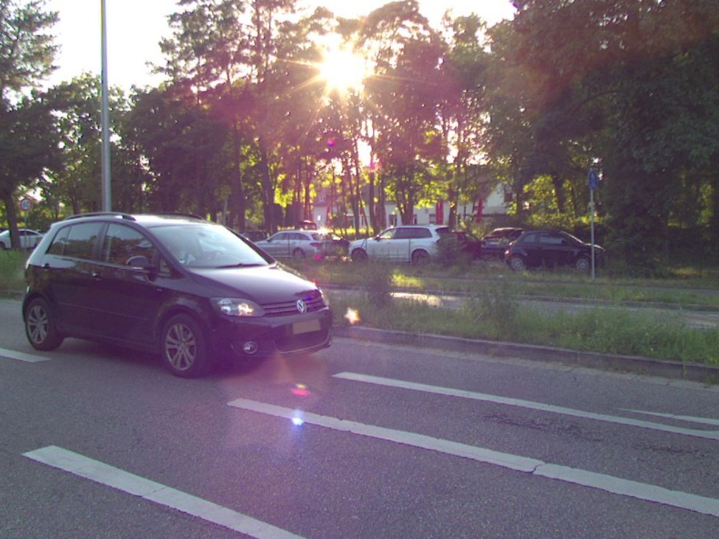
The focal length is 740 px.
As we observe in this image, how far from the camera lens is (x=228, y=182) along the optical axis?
60963 mm

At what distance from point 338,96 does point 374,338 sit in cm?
3809

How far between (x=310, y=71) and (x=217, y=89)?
24.6 feet

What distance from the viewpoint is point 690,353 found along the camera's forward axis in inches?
291

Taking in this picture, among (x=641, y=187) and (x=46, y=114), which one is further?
(x=46, y=114)

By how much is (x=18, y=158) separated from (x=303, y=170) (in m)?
21.3

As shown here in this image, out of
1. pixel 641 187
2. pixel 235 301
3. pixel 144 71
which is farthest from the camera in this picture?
pixel 144 71

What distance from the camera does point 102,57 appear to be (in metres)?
13.7

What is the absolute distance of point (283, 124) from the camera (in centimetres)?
4375

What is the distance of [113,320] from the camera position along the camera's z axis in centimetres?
751

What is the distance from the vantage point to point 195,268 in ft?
24.0

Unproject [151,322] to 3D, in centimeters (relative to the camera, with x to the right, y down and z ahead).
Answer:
(-208, 51, 727)

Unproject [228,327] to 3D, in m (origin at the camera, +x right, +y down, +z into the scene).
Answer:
(-1.21, 0.51, 6.75)

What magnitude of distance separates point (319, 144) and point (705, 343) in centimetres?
3728

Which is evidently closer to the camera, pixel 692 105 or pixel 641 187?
pixel 692 105

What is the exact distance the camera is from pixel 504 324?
28.4 feet

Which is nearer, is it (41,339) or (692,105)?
(41,339)

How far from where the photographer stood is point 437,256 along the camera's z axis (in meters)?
29.9

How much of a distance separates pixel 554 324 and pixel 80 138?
2561 inches

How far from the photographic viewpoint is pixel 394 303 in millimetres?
10389

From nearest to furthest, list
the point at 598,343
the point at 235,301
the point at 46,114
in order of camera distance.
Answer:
the point at 235,301, the point at 598,343, the point at 46,114

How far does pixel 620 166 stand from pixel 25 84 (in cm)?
3275

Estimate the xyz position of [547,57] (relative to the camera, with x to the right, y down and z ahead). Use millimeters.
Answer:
(5261, -5777, 20683)
